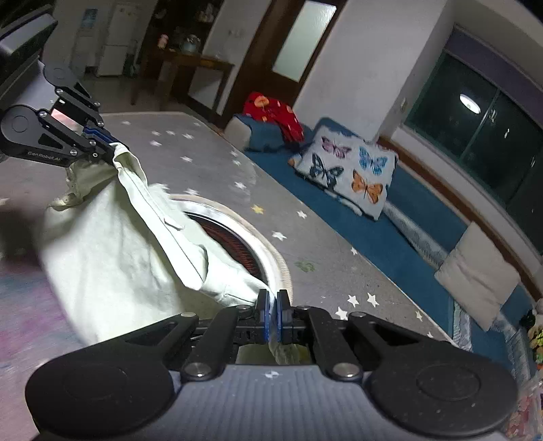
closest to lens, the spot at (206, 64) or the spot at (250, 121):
The spot at (250, 121).
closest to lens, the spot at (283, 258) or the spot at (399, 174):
The spot at (283, 258).
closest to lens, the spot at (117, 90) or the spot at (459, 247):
The spot at (459, 247).
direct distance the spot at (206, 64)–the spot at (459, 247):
2.75 meters.
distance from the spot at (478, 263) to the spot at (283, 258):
1.54 meters.
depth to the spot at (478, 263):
1.22 meters.
